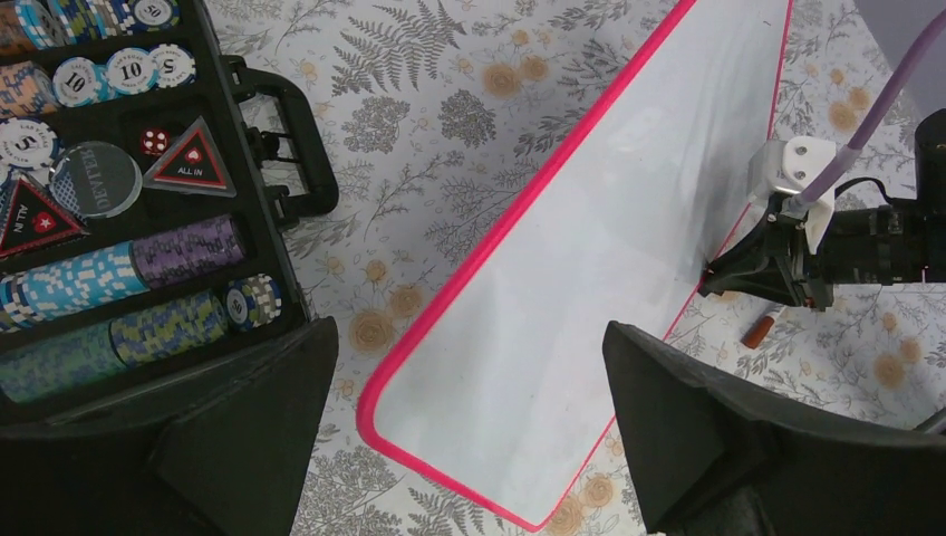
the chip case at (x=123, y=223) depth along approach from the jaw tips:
17 cm
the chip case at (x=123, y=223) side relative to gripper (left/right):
Left
